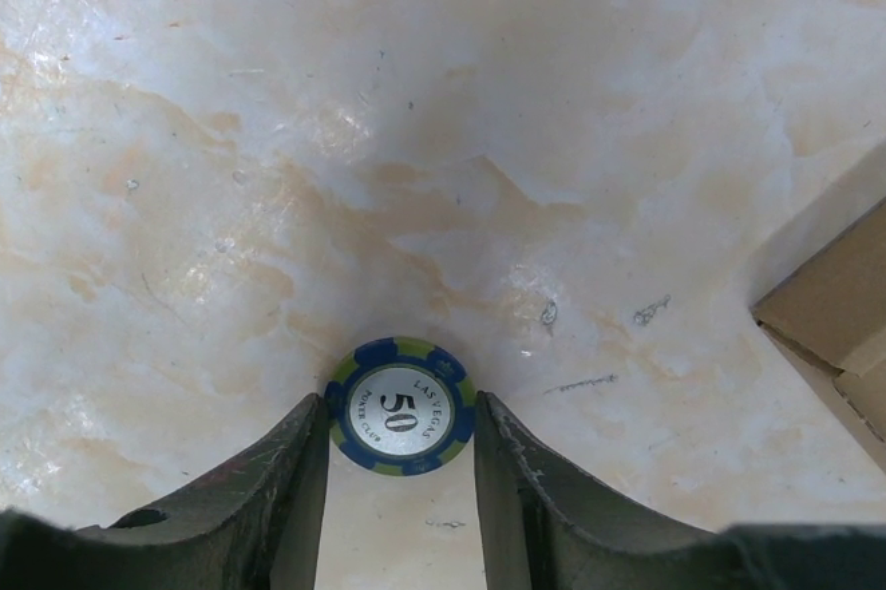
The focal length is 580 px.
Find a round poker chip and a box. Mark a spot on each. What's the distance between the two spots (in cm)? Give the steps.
Round poker chip: at (400, 388), depth ≈ 14.5 cm
Box: at (874, 317), depth ≈ 11.6 cm
Offset across the image ≈ 9.9 cm
Depth offset = 14.5 - 11.6 = 2.9 cm
Straight-line distance = √(offset across the image² + depth offset²) = √(9.9² + 2.9²) = 10.3 cm
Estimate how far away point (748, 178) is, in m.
0.133
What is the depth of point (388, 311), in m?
0.143
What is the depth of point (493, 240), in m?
0.137
